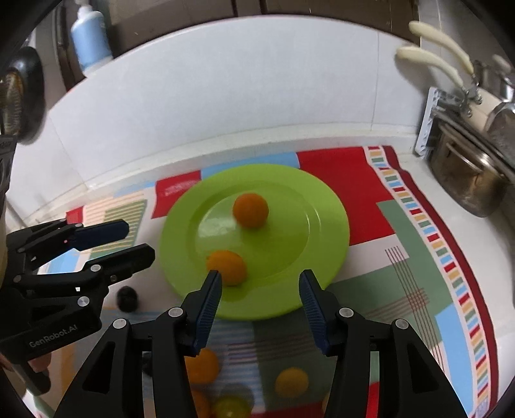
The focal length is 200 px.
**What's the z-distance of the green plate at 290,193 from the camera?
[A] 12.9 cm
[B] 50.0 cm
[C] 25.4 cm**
C

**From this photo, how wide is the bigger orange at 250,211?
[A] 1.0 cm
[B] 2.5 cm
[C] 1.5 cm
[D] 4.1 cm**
D

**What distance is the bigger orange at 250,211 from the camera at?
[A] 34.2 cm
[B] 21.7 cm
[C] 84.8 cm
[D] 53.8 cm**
B

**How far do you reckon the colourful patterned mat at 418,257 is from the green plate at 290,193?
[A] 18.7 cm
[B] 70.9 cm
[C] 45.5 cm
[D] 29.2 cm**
A

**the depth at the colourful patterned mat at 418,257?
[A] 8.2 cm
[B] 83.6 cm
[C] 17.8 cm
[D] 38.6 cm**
C

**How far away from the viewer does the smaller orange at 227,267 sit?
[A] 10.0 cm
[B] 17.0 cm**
B

